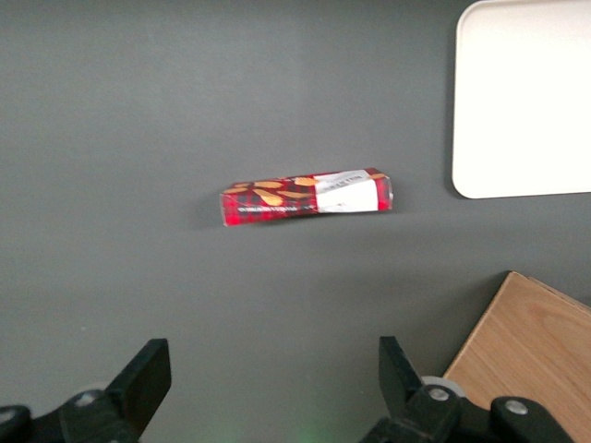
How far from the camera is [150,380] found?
0.129 m

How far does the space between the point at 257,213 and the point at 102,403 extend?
349mm

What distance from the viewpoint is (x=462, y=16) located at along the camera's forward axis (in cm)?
47.8

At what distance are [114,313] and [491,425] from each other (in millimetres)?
620

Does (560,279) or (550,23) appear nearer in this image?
(550,23)

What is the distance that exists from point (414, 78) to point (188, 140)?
13.23 inches

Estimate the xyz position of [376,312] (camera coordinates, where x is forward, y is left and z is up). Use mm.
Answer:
(585, -127, -141)

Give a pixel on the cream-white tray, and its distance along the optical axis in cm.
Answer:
[526,101], 50.4 cm

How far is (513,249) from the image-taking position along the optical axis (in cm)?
55.7

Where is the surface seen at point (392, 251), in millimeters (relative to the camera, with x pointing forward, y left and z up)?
(561, -148, -40)

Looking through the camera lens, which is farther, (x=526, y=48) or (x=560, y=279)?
(x=560, y=279)

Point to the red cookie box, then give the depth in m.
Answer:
(308, 196), 0.454 m

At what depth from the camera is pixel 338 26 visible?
19.27 inches

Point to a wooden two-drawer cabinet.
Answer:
(536, 351)

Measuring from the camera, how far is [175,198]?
1.798ft

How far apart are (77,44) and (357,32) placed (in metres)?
0.393

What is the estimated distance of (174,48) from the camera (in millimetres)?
499

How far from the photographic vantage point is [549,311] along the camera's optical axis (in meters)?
0.464

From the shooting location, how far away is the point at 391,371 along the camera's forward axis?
125 mm
